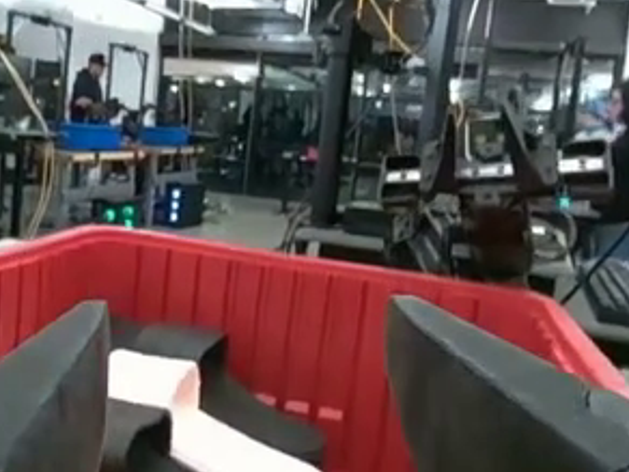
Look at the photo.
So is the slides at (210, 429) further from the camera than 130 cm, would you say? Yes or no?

No

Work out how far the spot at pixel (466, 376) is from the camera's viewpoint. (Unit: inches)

Looks like 3 in.

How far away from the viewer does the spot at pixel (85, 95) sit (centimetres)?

520 cm from the camera.

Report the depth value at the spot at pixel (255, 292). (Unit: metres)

That's 0.67 m.

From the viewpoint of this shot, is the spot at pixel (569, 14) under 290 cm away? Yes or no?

No

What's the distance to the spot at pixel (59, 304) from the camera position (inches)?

It's 24 in away.

